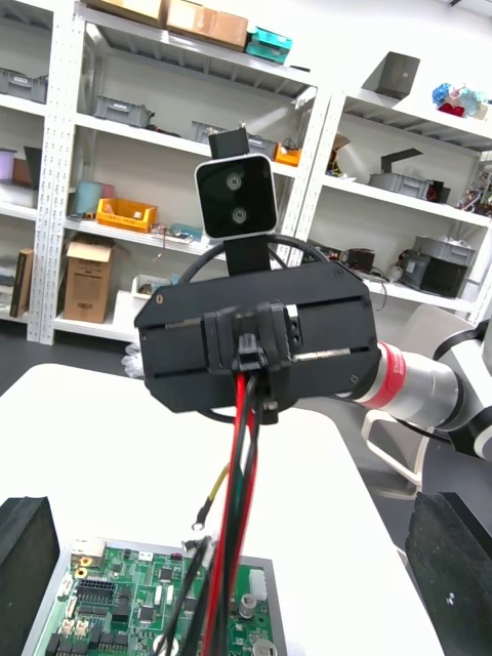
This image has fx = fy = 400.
**Question:** Check if the point at x=128, y=584 is closer to camera than the point at x=346, y=142. Return a boolean.
**Answer:** true

**Question:** Does the gap between the lens and the point at x=327, y=234 exceed 19 feet? Return a boolean.
**Answer:** false

**Question:** Can you estimate how far the point at x=327, y=234 is from the point at x=288, y=219 in feet? Roughly is fine. Reply in plain English.
**Answer:** Straight-line distance, the point at x=288, y=219 to the point at x=327, y=234: 2 feet.

**Question:** Measure the straight-line distance from the point at x=82, y=231 to the point at x=346, y=142. Answer in feet. Roughly is fine. Reply in plain English.
**Answer:** The distance separating the point at x=82, y=231 and the point at x=346, y=142 is roughly 5 feet.

**Question:** Is the point at x=196, y=410 more distant from the camera than 2 feet? Return a boolean.
**Answer:** false

**Question:** What distance is the point at x=331, y=90 from the camera at in feet? Roughly is fine. Reply in plain English.
**Answer:** The point at x=331, y=90 is at a depth of 7 feet.

**Question:** Give me the range from the camera to the point at x=288, y=219. Answer in feet. Roughly is fine. Reply in plain English.
**Answer:** The distance between the camera and the point at x=288, y=219 comes out to 8 feet.

**Question:** If I'm looking through this camera, how far away is the point at x=82, y=231 in feet? Roughly is fine. Reply in plain English.
**Answer:** Seen from the camera, the point at x=82, y=231 lies at a depth of 8 feet.

